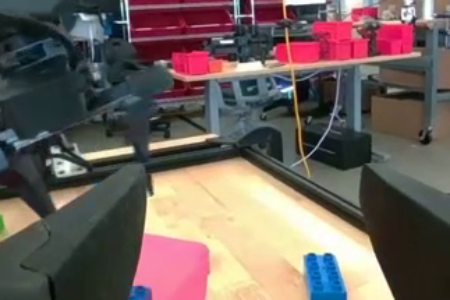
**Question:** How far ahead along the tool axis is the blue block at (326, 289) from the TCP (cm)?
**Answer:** Around 21.9 centimetres.

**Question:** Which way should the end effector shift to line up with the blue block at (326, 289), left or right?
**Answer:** Right.

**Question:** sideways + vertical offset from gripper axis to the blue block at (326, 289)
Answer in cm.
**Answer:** Right by 9.2 centimetres, down by 23.6 centimetres.

